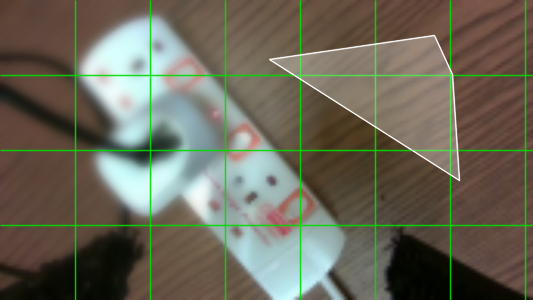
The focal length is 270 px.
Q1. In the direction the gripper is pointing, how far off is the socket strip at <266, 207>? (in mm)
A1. 68 millimetres

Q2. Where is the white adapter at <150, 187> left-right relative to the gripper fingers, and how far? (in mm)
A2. left: 59 millimetres

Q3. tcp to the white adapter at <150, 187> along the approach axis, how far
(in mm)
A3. 47 millimetres

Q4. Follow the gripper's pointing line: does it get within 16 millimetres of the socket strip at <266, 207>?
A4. nope

